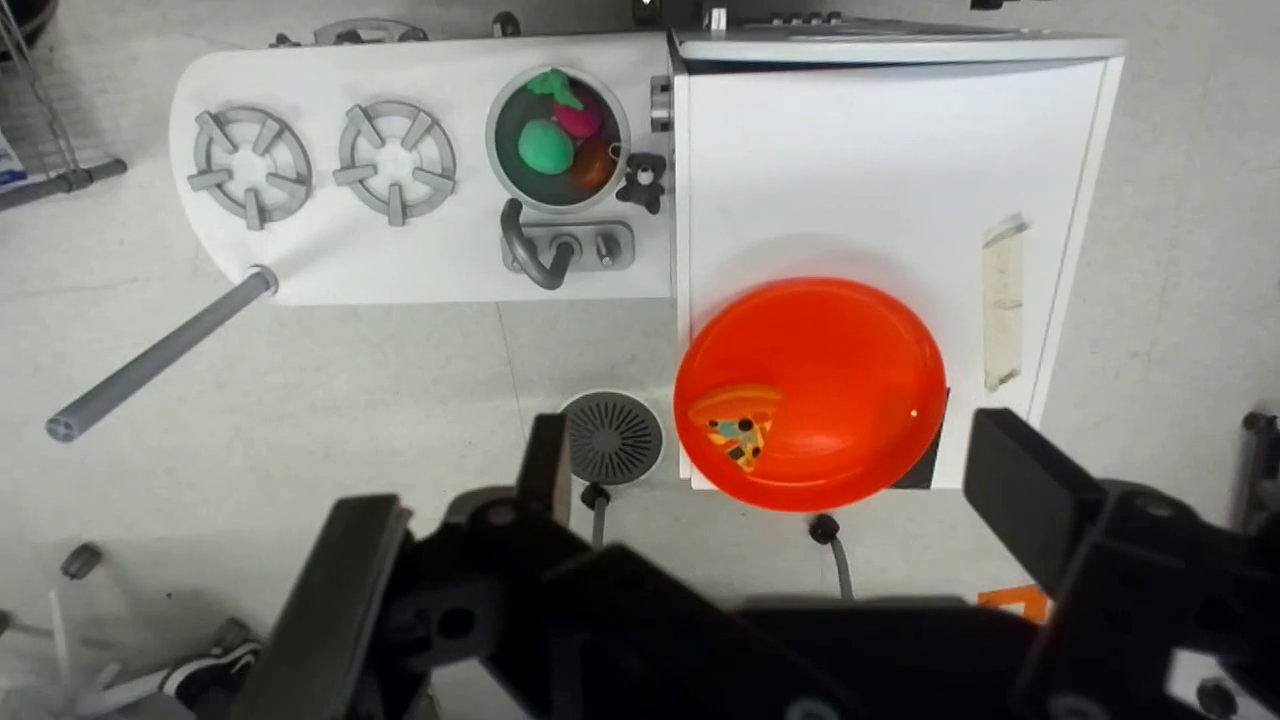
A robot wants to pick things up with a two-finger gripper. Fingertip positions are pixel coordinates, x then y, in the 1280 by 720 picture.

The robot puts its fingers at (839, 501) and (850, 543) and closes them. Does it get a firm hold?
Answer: No

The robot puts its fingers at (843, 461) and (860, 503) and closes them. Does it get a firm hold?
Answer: Yes

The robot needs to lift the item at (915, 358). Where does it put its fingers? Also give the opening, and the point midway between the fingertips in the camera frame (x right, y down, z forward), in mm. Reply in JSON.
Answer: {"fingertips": [[670, 429], [791, 394]], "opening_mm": 89, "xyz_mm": [65, 37, 523]}

